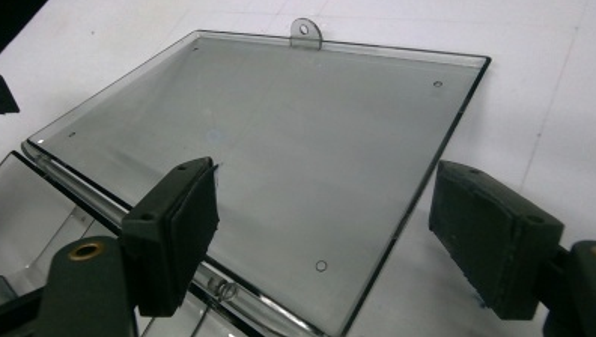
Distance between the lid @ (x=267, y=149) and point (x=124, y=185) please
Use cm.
about 9 cm

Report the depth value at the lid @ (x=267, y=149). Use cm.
about 16 cm

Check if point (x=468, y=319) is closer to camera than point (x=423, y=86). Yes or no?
yes

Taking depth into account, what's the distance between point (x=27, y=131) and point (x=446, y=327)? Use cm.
about 32 cm

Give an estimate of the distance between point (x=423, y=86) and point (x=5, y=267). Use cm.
about 25 cm

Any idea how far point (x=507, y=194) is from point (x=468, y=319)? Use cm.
about 5 cm

